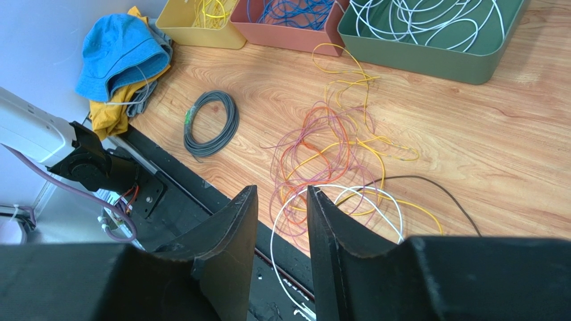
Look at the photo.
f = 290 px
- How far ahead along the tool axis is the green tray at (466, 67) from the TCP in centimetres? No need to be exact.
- 19 cm
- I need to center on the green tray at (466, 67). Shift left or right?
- right
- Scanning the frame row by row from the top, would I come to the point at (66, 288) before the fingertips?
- no
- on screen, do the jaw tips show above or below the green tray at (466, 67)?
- below
